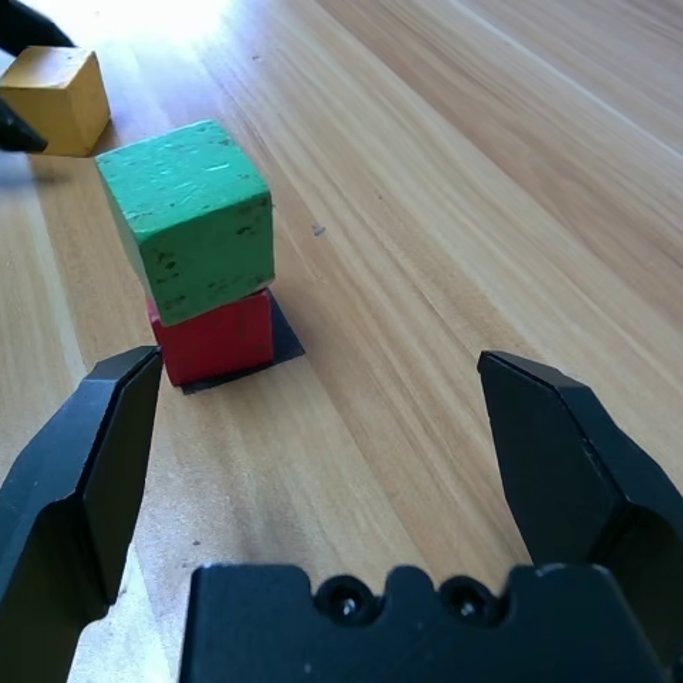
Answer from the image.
Getting the green block at (191, 202) to the yellow block at (51, 86) means moving it which way on screen, right or left? left
Direction check: does moving the yellow block at (51, 86) to the red block at (226, 340) mean going left or right in the image? right
Is the yellow block at (51, 86) more than 10 cm in width? (Y/N) N
To end up at the green block at (191, 202), does the yellow block at (51, 86) have to move farther from the camera or closer to it? closer
Which direction on screen, down or up, brings the red block at (226, 340) to the green block at (191, 202)? up
Toward the red block at (226, 340) in the image: is the yellow block at (51, 86) moved up or down? down
